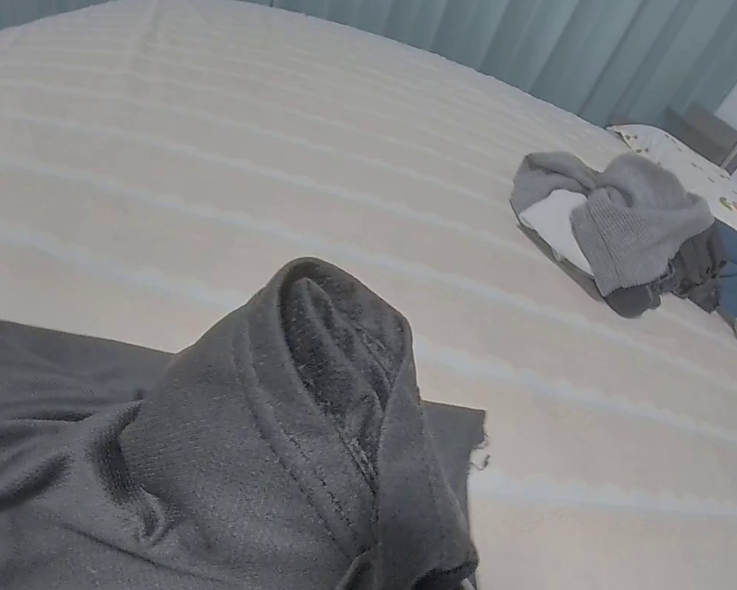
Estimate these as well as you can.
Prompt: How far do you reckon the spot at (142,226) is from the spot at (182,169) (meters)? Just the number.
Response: 0.082

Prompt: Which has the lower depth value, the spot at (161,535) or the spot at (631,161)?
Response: spot at (161,535)

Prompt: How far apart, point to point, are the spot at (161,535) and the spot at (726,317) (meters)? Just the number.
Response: 0.662

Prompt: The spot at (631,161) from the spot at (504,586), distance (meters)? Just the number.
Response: 0.437

